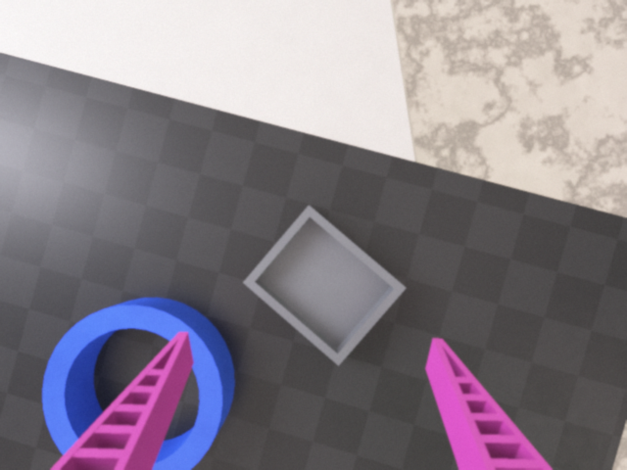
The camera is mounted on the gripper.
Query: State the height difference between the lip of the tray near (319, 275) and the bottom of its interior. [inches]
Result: 0.4 inches
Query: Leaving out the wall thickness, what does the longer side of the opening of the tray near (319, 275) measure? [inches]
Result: 2.4 inches
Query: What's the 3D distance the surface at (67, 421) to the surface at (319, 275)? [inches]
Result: 6.3 inches
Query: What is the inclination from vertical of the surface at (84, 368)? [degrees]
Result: 0°
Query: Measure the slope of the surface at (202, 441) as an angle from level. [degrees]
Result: 0°
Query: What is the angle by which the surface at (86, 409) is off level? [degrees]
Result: 90°
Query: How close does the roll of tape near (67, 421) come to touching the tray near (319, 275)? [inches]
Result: 1.4 inches
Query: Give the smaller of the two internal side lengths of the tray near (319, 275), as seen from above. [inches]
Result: 1.9 inches
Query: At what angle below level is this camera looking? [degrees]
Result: 87°
